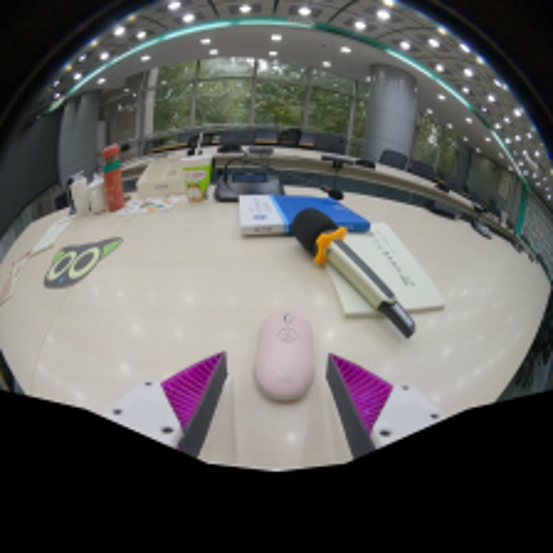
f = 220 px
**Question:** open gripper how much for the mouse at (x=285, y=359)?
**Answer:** 5.5cm

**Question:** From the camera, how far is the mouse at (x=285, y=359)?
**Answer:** 18.9cm

